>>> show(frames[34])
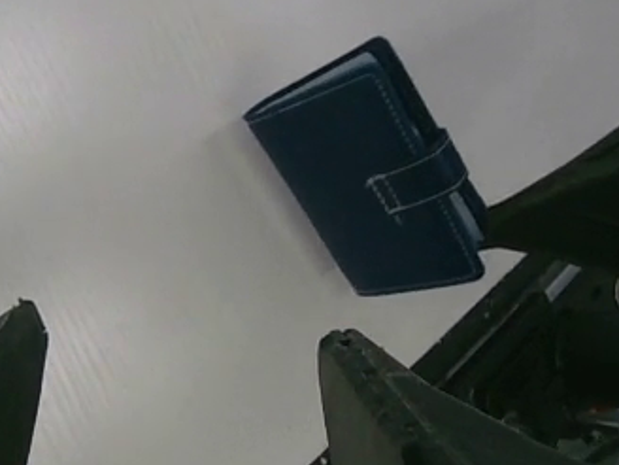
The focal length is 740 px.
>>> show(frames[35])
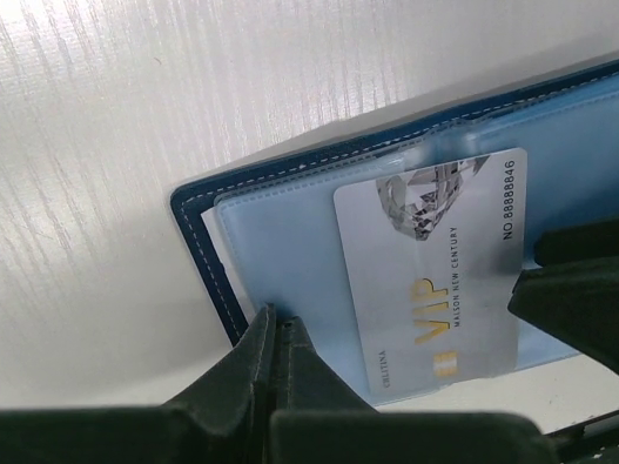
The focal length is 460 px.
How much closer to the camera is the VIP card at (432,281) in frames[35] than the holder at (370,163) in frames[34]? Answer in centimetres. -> 16.3 cm
